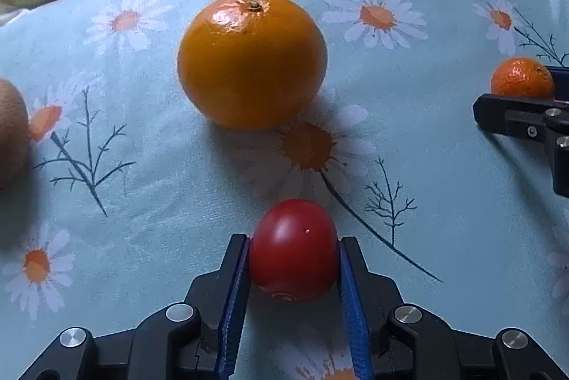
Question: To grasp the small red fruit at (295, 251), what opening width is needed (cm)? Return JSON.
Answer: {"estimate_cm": 2.8}

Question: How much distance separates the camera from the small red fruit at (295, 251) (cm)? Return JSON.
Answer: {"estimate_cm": 10.6}

